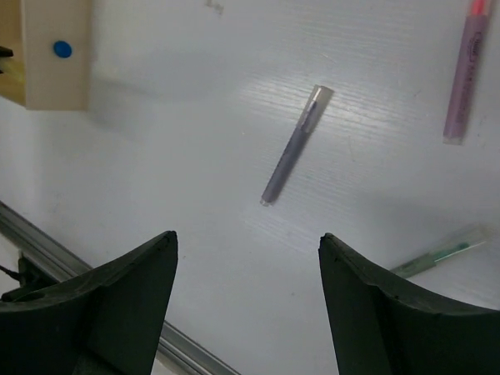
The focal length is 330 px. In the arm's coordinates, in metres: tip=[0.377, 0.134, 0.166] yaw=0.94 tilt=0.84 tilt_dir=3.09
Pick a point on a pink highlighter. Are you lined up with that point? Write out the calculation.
Pink highlighter: at (477, 22)
Going straight down, the gripper lands at: (348, 190)
Error right in the picture: about 0.079 m
Error up in the picture: about 0.117 m
Picture right, in the arm's axes = (cos(yaw), sin(yaw)) = (cos(0.94), sin(0.94)) = (0.590, 0.808)
Picture up, in the arm's axes = (-sin(yaw), cos(yaw)) = (-0.808, 0.590)
Move = error right * picture right + error up * picture up = 0.079 * (0.590, 0.808) + 0.117 * (-0.808, 0.590) = (-0.048, 0.133) m
New position = tip + move = (0.377, 0.134) + (-0.048, 0.133) = (0.329, 0.267) m
Length of the move = sqrt((-0.048)^2 + 0.133^2) = 0.141 m
Lined up (within 0.02 m)? 0.141 >= 0.02, so no
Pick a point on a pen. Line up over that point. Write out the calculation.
Pen: at (322, 95)
Going straight down, the gripper lands at: (348, 190)
Error right in the picture: about -0.026 m
Error up in the picture: about 0.079 m
Picture right, in the arm's axes = (cos(yaw), sin(yaw)) = (cos(0.94), sin(0.94)) = (0.590, 0.808)
Picture up, in the arm's axes = (-sin(yaw), cos(yaw)) = (-0.808, 0.590)
Move = error right * picture right + error up * picture up = -0.026 * (0.590, 0.808) + 0.079 * (-0.808, 0.590) = (-0.079, 0.026) m
New position = tip + move = (0.377, 0.134) + (-0.079, 0.026) = (0.298, 0.160) m
Length of the move = sqrt((-0.079)^2 + 0.026^2) = 0.083 m
Lined up before the move (within 0.02 m)? 0.083 >= 0.02, so no
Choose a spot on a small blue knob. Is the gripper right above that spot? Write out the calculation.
Small blue knob: at (62, 49)
Going straight down, the gripper lands at: (348, 190)
Error right in the picture: about -0.340 m
Error up in the picture: about 0.145 m
Picture right, in the arm's axes = (cos(yaw), sin(yaw)) = (cos(0.94), sin(0.94)) = (0.590, 0.808)
Picture up, in the arm's axes = (-sin(yaw), cos(yaw)) = (-0.808, 0.590)
Move = error right * picture right + error up * picture up = -0.340 * (0.590, 0.808) + 0.145 * (-0.808, 0.590) = (-0.318, -0.189) m
New position = tip + move = (0.377, 0.134) + (-0.318, -0.189) = (0.059, -0.055) m
Length of the move = sqrt((-0.318)^2 + (-0.189)^2) = 0.370 m
Lined up (within 0.02 m)? 0.370 >= 0.02, so no
